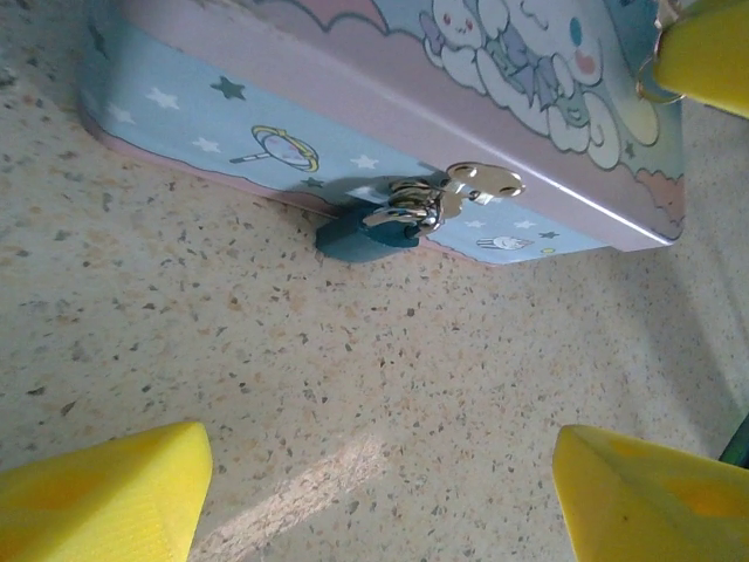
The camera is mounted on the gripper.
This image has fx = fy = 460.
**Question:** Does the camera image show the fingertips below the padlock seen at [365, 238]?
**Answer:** Yes

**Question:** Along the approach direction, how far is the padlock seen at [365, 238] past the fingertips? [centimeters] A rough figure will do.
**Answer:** Approx. 6 cm

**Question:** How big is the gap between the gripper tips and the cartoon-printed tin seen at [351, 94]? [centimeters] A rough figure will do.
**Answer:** Approx. 7 cm

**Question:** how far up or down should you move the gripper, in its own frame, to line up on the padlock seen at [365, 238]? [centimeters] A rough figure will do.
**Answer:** 2 cm up

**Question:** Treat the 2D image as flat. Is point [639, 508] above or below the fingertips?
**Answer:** Below

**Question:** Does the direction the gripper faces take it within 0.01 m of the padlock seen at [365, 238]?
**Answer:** No

